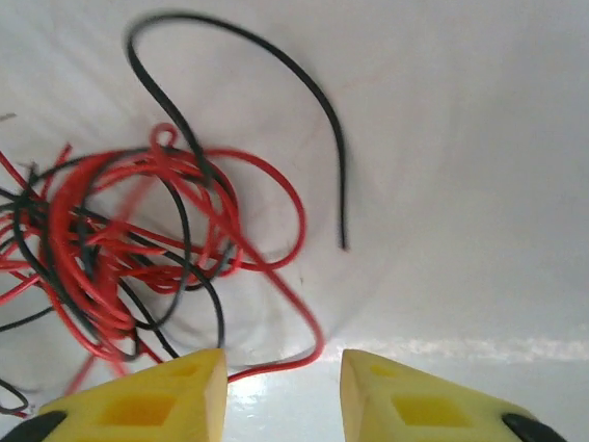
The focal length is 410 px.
The camera sees the point at (489, 229) at a depth of 14.3 cm.
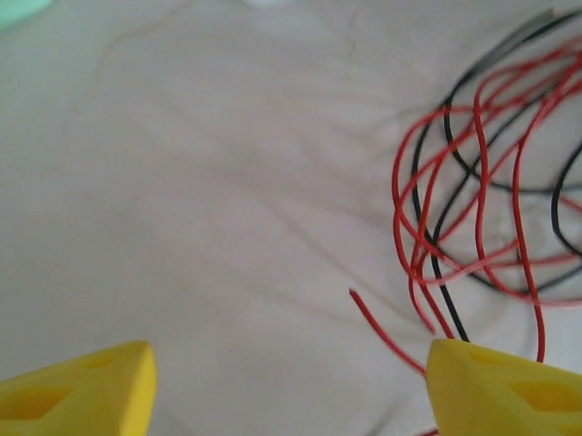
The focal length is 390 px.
The camera sees the point at (146, 228) at a depth of 22.5 cm.
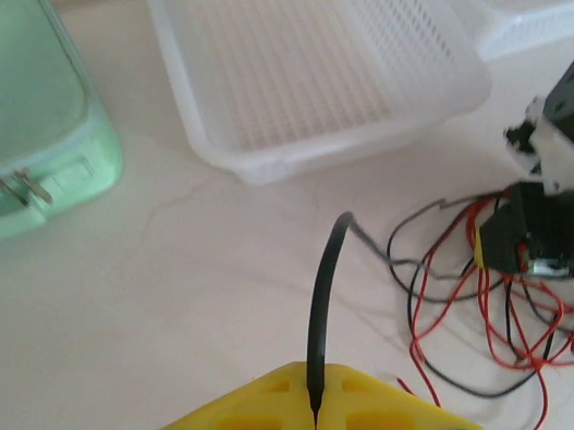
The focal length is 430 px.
The camera sees the point at (363, 13) at a depth of 50.8 cm.
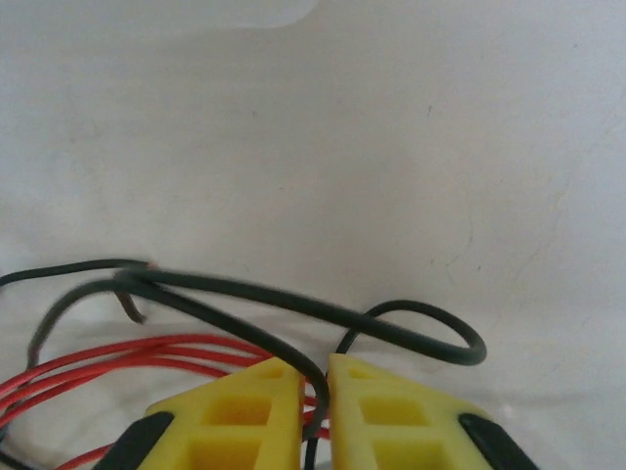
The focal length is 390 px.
The camera sees the point at (260, 50) at a depth of 11.6 cm.
